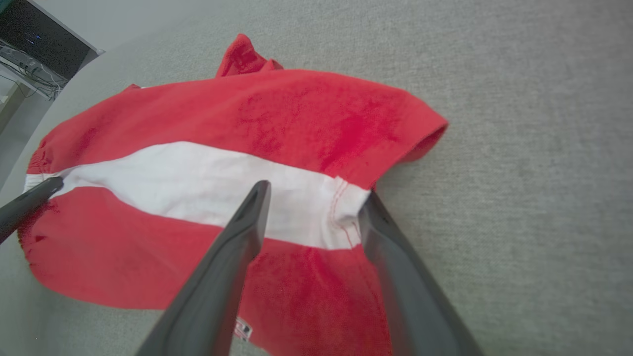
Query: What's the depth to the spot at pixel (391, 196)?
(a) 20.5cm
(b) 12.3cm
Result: b
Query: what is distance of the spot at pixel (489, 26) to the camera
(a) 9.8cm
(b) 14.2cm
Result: b
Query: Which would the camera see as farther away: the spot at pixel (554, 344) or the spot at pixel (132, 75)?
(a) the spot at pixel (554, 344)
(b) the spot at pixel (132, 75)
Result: b
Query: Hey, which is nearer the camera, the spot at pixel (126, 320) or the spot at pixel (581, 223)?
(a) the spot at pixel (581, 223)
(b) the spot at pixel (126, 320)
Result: a
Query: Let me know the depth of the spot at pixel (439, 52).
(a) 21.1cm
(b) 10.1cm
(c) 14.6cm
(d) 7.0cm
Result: c
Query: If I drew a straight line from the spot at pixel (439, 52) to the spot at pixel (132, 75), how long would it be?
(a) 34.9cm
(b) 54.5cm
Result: a
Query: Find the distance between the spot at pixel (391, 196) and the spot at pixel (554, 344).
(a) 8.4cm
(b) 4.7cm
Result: a
